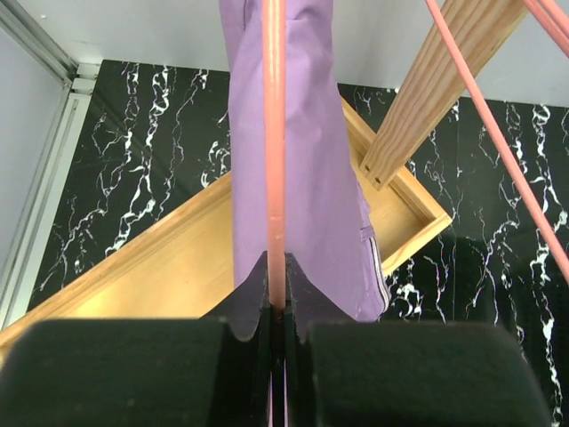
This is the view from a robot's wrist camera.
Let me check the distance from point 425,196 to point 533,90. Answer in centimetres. That's roughly 25.9 cm.
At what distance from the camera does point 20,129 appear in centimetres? 53.2 cm from the camera.
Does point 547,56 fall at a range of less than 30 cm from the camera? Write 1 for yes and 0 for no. 0
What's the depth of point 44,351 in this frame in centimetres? Roughly 3.2 cm.
